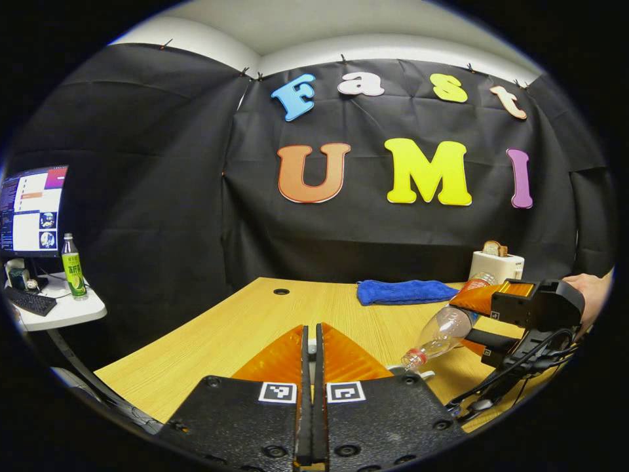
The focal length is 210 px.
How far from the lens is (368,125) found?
2.406 ft

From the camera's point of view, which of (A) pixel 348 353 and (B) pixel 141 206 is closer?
(A) pixel 348 353

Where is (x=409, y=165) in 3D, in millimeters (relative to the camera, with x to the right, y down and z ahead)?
(351, -298, 674)

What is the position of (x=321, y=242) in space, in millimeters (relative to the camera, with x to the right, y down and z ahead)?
(25, 28, 752)

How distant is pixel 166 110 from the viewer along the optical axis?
515 mm

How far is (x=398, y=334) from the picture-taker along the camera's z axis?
35.5 cm

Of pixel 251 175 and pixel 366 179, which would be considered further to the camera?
pixel 251 175

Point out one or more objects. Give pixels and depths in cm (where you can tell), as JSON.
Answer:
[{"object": "white toaster", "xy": [497, 264]}, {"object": "tilted bottle", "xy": [445, 331], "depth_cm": 16.8}, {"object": "blue cloth", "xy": [404, 290], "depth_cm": 56.4}, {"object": "side table", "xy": [61, 311]}, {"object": "green bottle", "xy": [72, 268]}]

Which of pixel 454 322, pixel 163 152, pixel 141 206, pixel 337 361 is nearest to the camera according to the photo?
pixel 337 361

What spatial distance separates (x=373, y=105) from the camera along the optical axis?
2.358 feet

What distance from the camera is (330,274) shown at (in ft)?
2.49

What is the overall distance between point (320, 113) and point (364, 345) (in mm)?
1004

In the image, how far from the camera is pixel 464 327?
0.16 metres

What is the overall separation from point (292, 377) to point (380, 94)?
1074mm

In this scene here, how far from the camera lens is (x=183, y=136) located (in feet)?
2.07

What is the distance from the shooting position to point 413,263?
668mm

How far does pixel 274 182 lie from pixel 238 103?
64.8cm

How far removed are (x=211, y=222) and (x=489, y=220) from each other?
43.99 inches
